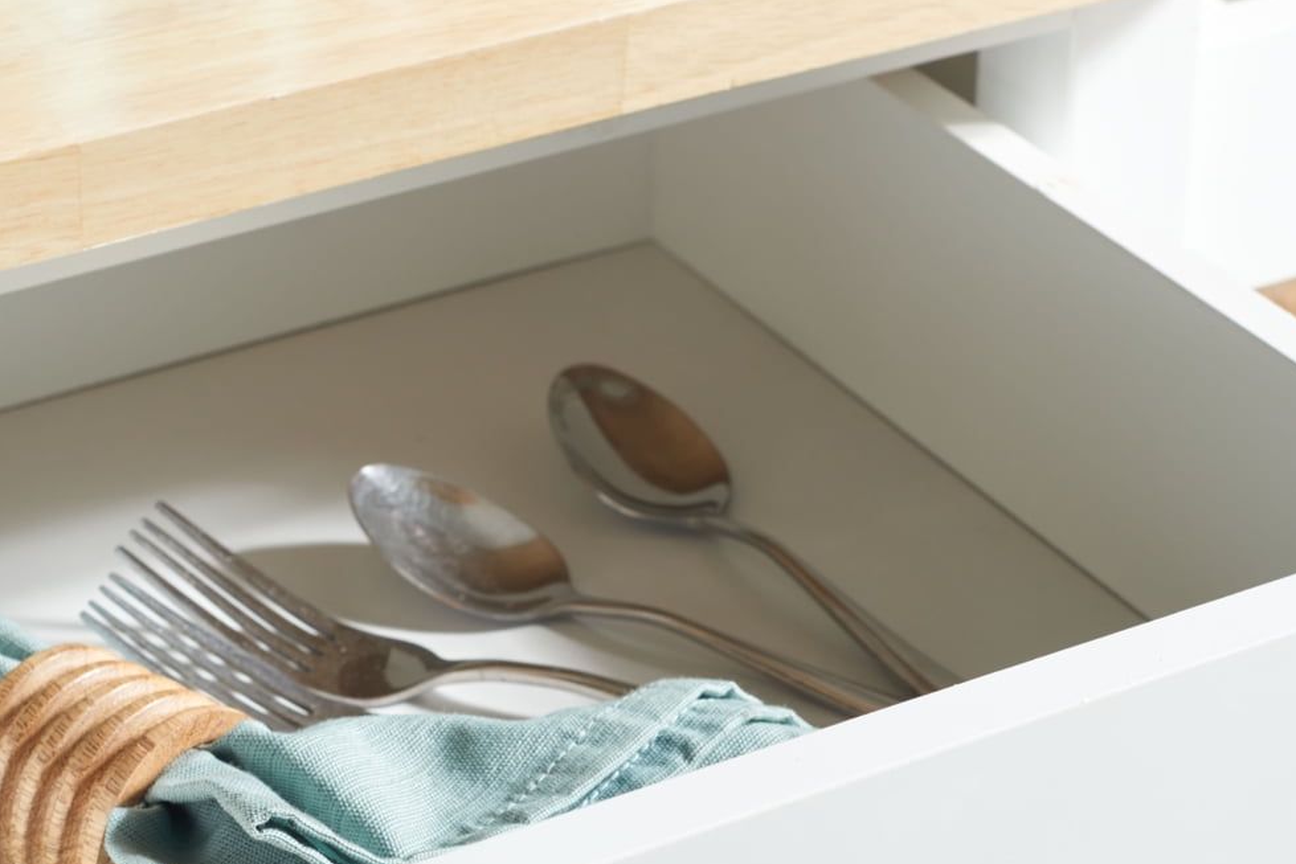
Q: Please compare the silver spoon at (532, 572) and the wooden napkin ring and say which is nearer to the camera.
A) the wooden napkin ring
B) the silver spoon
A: A) the wooden napkin ring
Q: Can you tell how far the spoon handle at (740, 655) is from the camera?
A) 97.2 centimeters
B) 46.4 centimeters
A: A) 97.2 centimeters
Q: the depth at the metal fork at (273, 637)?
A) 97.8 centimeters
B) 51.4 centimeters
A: A) 97.8 centimeters
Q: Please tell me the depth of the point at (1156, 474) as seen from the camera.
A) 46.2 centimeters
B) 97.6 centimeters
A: B) 97.6 centimeters
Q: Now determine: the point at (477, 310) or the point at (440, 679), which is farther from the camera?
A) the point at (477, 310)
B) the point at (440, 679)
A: A) the point at (477, 310)
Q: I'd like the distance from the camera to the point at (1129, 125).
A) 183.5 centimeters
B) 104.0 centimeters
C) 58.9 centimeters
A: B) 104.0 centimeters
